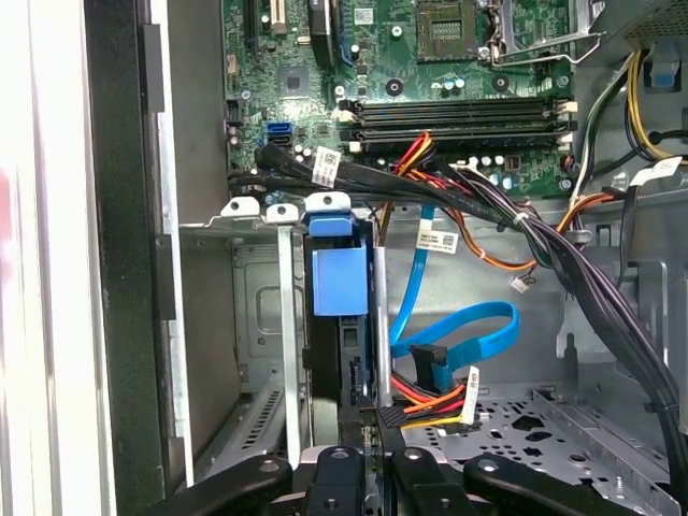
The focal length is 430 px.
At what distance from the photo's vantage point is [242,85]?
302mm

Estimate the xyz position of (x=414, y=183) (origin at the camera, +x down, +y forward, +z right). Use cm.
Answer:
(-4.4, 23.4, 4.0)

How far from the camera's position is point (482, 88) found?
0.299m

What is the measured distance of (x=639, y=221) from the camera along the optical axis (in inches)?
9.09

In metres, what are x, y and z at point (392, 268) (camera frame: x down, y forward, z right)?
(0.004, 0.321, 0.039)

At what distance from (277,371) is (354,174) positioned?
0.167 metres

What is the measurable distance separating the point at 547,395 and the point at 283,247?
25.3 centimetres

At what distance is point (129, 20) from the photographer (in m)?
0.148

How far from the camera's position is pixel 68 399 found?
0.333m

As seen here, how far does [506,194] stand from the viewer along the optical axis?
11.83 inches

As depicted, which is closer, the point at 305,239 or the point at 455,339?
the point at 305,239

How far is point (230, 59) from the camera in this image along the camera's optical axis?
300 millimetres

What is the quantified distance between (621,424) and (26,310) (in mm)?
430

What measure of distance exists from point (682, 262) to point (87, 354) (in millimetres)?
392

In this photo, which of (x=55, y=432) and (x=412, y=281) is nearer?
(x=412, y=281)

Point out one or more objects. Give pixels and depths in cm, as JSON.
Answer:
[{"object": "disk", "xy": [342, 282], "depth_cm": 16.6}]

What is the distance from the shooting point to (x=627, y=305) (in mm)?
214

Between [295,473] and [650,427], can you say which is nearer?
[295,473]
